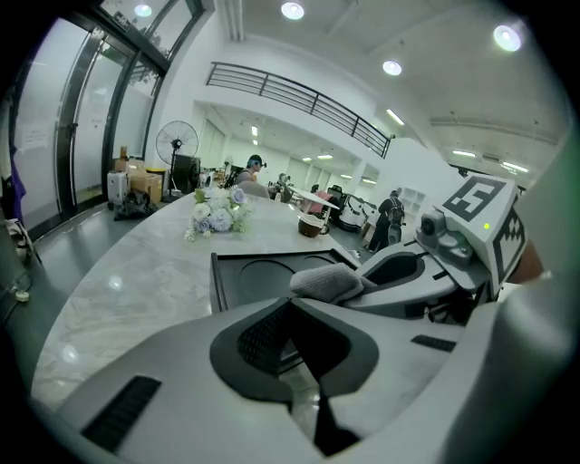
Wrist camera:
| depth at the surface at (188, 239) | 27.4cm |
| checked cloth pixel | No checked cloth visible |
| cloth visible | Yes |
| less depth (the box seen at (258, 273) vs the surface at (227, 127)) | The box seen at (258, 273) |
